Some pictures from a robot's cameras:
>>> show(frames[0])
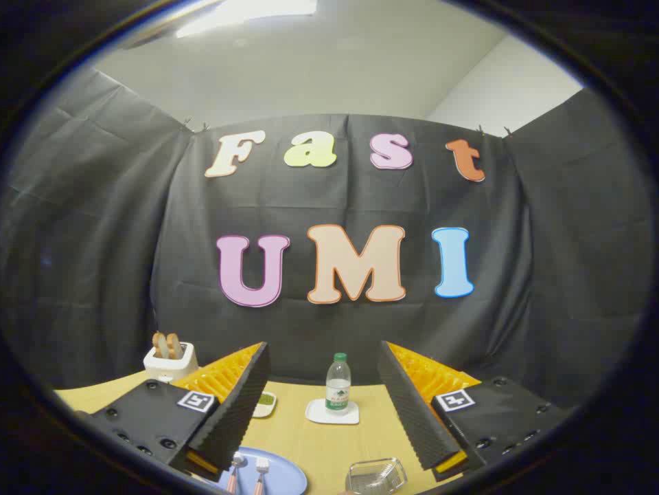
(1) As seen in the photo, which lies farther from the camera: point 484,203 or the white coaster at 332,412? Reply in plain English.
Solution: It's point 484,203.
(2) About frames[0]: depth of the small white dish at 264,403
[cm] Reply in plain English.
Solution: Close to 45.9 centimetres.
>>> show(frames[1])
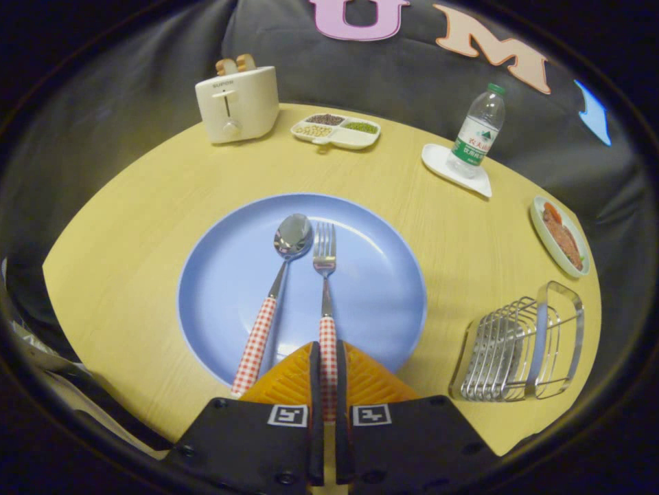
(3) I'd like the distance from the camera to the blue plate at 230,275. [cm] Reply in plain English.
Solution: About 20.0 centimetres from the camera.
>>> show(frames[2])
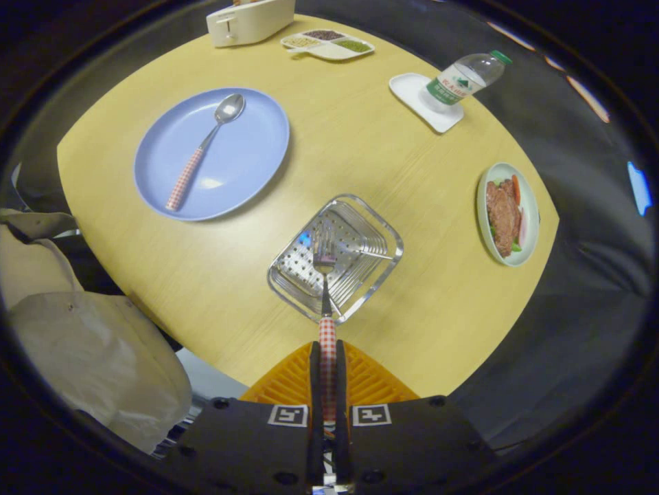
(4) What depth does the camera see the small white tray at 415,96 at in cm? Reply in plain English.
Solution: Its depth is about 28.3 centimetres.
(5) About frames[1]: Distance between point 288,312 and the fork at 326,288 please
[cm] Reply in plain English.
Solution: approx 4.1 centimetres
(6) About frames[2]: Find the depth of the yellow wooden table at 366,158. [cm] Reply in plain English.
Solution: The depth is 27.9 centimetres.
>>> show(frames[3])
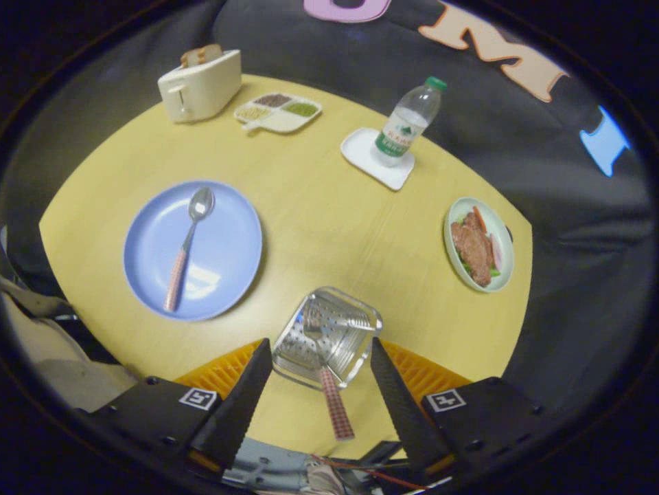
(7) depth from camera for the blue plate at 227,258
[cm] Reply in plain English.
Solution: I'd say 28.3 centimetres.
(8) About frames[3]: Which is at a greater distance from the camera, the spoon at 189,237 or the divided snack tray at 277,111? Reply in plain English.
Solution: The divided snack tray.
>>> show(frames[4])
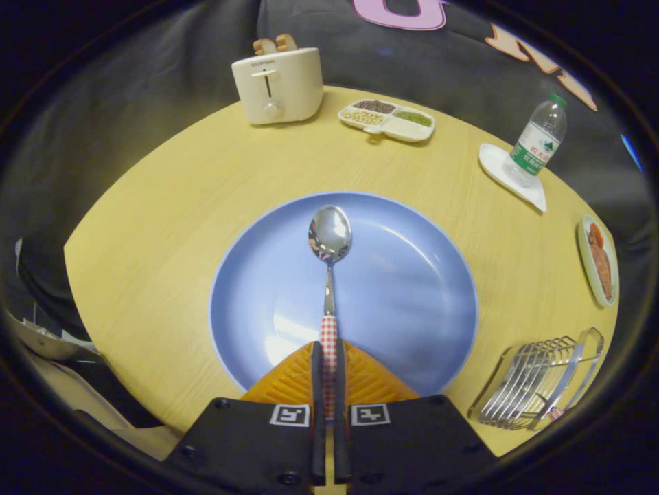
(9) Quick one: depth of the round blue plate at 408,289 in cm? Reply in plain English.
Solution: It's 18.0 centimetres away.
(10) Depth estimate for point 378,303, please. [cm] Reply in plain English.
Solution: 17.7 centimetres.
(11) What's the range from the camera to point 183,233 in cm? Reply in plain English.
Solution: About 23.7 centimetres.
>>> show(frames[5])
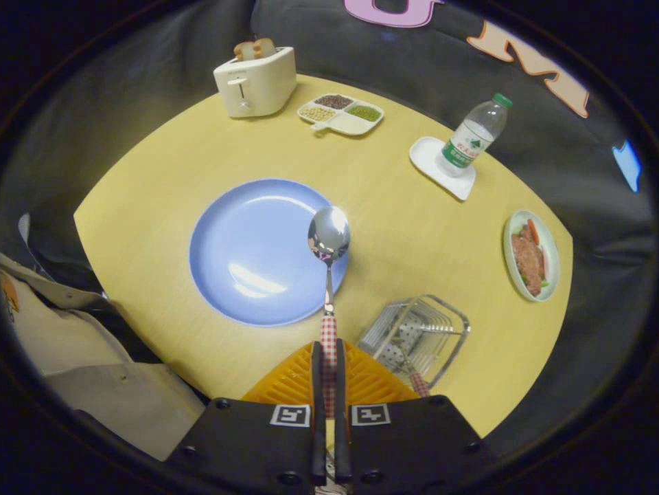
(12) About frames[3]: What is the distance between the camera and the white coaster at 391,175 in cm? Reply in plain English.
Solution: The depth is 38.0 centimetres.
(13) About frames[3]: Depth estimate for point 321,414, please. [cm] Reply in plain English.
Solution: It's 23.8 centimetres away.
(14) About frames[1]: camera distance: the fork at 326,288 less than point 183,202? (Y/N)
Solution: Y
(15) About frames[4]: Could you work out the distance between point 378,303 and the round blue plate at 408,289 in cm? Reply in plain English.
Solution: About 3.0 centimetres apart.
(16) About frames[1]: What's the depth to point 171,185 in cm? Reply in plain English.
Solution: Approximately 30.2 centimetres.
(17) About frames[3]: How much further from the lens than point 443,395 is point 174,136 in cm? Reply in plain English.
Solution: About 28.0 centimetres further away.
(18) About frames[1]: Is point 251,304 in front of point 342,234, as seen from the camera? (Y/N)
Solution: Y
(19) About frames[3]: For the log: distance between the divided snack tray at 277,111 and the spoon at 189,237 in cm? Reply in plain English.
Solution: About 33.7 centimetres apart.
